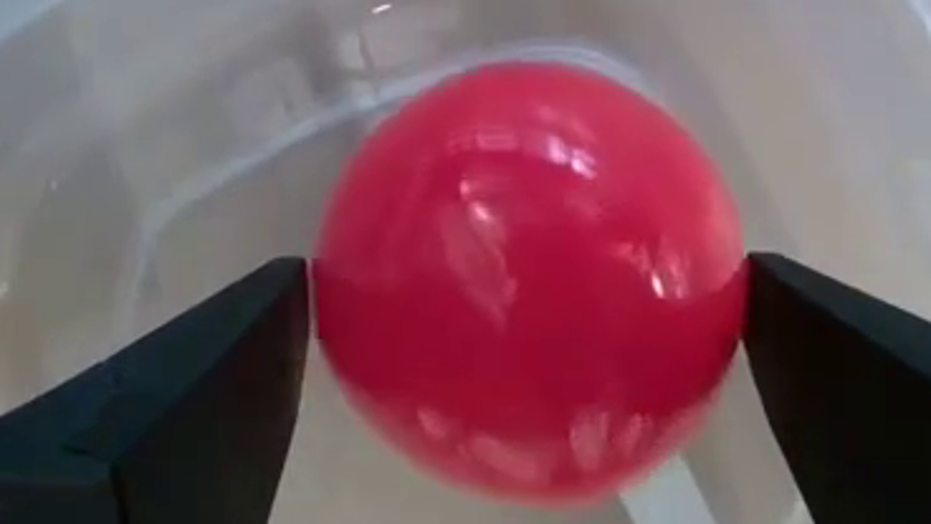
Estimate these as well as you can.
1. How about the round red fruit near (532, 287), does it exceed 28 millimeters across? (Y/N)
Y
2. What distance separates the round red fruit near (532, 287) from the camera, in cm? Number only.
8.8
